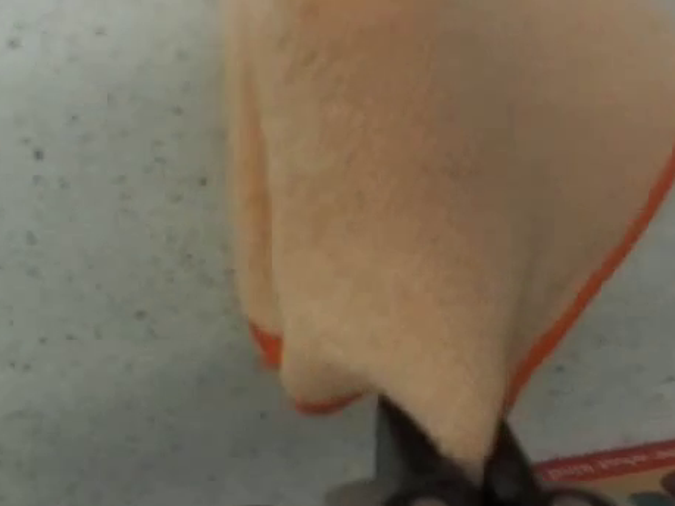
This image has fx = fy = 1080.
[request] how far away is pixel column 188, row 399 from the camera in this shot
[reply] 25.8 cm.
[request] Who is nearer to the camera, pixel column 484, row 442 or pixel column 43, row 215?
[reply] Pixel column 484, row 442.
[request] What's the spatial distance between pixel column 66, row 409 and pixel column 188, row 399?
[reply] 2.9 cm.
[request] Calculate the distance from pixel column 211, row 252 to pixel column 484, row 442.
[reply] 11.0 cm.
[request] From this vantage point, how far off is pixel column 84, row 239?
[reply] 23.3 cm.
